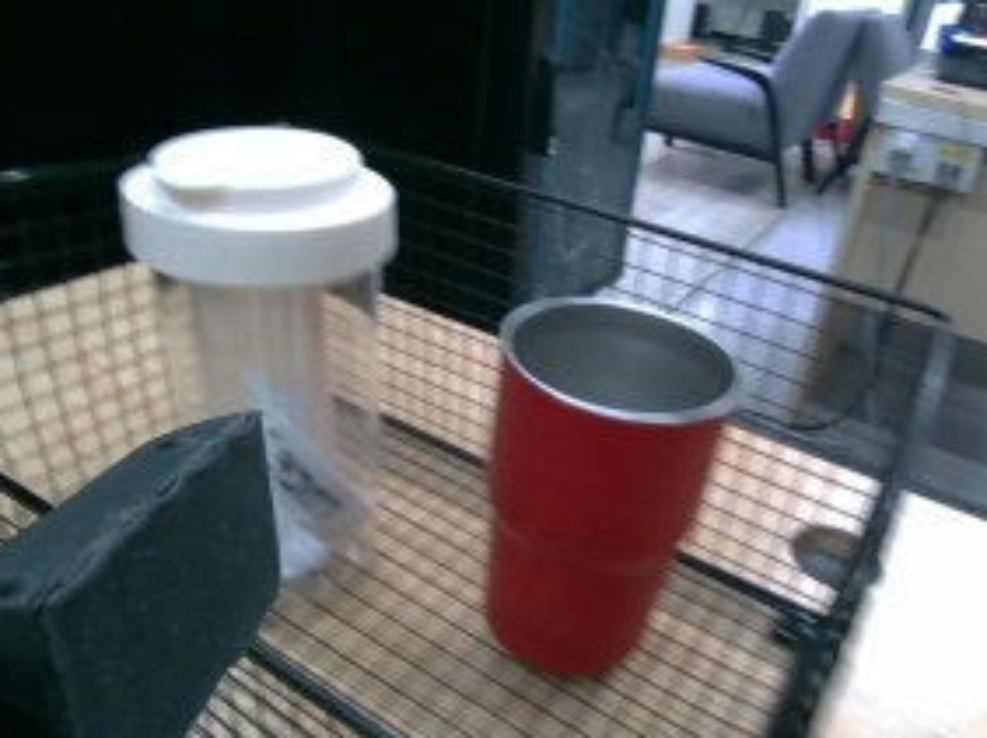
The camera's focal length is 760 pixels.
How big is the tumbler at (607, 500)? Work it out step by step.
True size ~ 14.7 cm
Edge pixels: (592, 676), (625, 303)
Size in pixels = sqrt((625 - 592)**2 + (676 - 303)**2) = 374 px
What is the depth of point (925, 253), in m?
1.454
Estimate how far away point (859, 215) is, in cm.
148.0
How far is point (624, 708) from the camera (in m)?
0.304
